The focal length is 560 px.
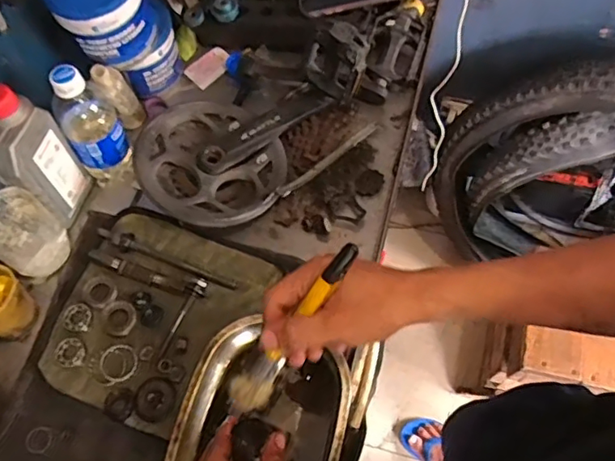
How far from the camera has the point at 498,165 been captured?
3.887 ft

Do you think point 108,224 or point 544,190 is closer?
point 108,224

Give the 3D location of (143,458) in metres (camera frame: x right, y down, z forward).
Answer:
(-0.163, 0.227, 0.554)

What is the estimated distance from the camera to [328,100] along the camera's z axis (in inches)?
27.62

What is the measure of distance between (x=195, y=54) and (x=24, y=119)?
287 mm

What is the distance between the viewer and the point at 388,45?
0.753 m

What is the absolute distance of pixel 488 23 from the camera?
3.796 ft

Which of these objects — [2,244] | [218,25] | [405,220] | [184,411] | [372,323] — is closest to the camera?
[372,323]

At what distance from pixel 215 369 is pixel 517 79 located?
1021mm

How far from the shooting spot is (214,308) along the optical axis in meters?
0.614

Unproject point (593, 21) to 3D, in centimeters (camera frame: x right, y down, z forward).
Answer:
(55.0, -40.2, 106.9)

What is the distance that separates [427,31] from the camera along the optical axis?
2.482 feet

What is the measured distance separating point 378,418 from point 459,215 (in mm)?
532

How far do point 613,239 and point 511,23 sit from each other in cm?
86.5

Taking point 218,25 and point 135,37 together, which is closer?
point 135,37

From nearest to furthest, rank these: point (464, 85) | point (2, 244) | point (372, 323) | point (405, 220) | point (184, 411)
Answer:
point (372, 323) → point (184, 411) → point (2, 244) → point (464, 85) → point (405, 220)

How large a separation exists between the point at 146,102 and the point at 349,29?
29.4 centimetres

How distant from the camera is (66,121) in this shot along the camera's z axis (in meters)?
0.608

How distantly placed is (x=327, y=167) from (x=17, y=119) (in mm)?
329

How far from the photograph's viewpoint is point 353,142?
70.2 centimetres

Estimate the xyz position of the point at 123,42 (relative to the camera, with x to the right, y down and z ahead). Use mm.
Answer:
(-209, -214, 633)

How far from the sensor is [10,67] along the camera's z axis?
602 mm

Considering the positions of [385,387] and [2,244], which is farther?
[385,387]
